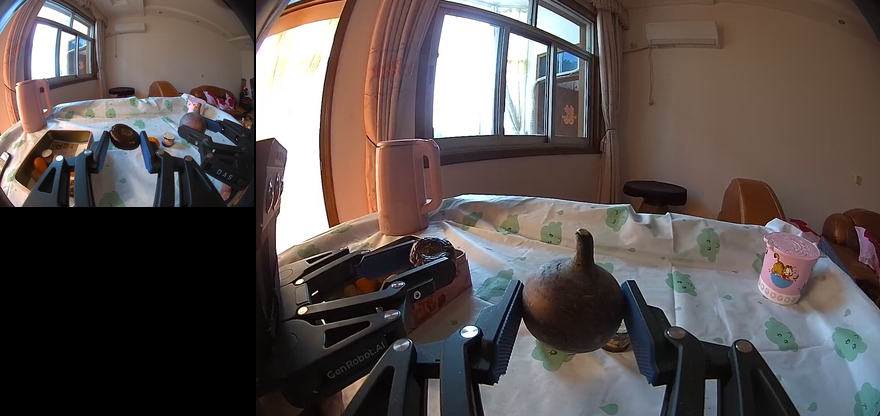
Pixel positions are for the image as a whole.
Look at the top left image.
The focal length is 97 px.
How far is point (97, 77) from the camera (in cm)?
225.4
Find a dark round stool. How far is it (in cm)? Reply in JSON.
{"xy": [121, 91], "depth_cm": 203.6}
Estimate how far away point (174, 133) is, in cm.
28.1
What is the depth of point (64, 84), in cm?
125.6
